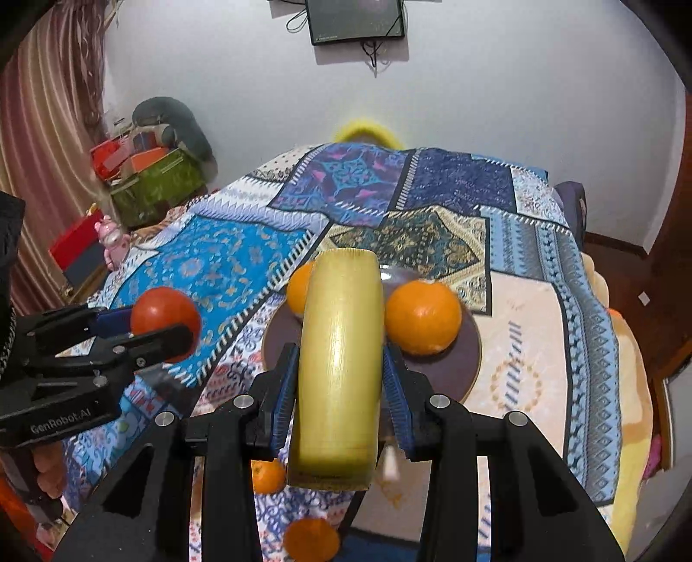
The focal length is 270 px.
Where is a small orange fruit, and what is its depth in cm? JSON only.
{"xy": [424, 311], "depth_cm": 20.0}
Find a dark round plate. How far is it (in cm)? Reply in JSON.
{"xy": [450, 371], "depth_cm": 19.9}
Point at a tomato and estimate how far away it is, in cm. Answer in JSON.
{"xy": [162, 307], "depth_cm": 13.0}
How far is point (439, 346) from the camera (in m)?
0.20
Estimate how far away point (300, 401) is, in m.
0.10
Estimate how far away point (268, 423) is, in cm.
6.8
